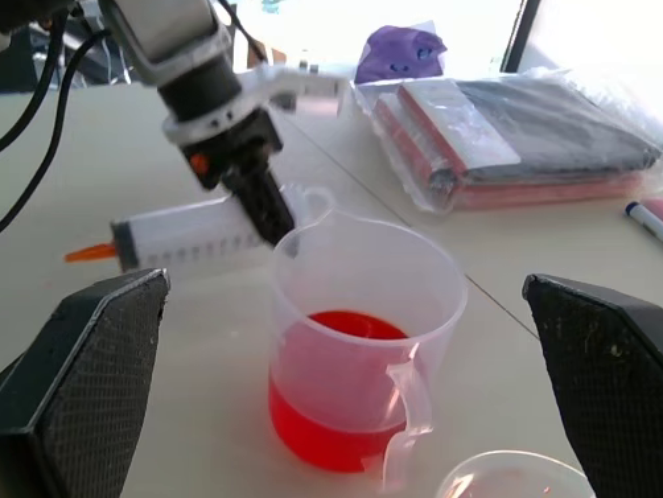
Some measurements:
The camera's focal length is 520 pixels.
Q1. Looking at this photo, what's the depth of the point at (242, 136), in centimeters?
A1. ~30.2 cm

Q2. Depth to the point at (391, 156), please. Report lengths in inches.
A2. ~20.6 in

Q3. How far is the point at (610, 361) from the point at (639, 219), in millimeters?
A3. ~524 mm

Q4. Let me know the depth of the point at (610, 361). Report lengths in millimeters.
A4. ~75 mm

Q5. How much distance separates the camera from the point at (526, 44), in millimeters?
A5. ~1042 mm

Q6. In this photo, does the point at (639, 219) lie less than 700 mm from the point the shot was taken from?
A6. Yes

